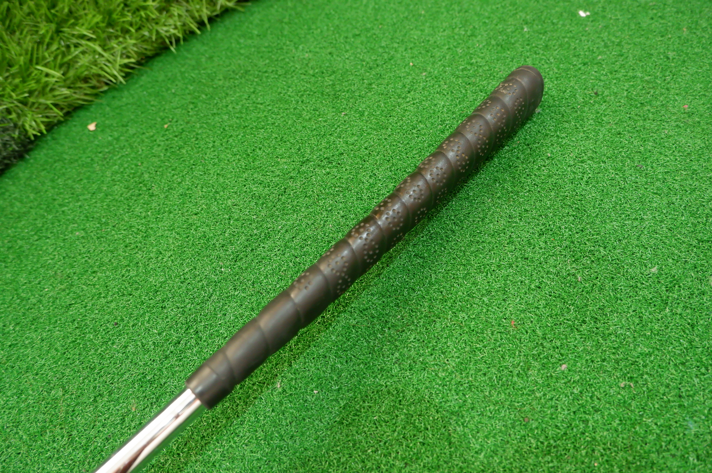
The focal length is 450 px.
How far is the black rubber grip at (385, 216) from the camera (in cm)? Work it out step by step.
Endpoints: (198, 397), (540, 76)
Physical span ≈ 26.3 cm
Span in pixels = sqrt((540 - 198)^2 + (397 - 76)^2) = 469 px
Depth = focal length * physical span / span in pixels = 450 * 26.3 / 469 = 25.2 cm
